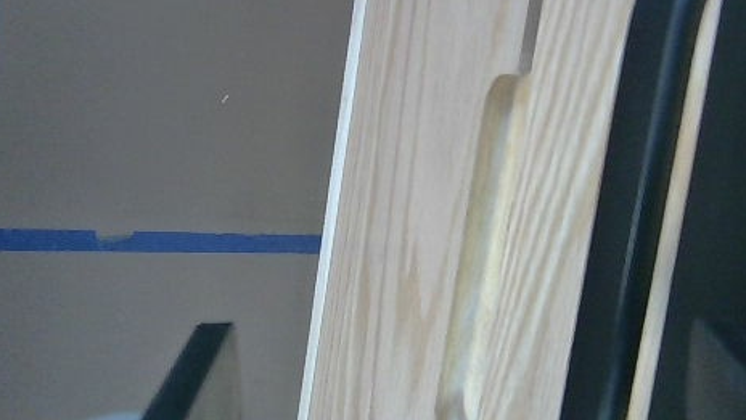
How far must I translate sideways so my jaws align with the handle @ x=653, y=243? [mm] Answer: right by 33 millimeters
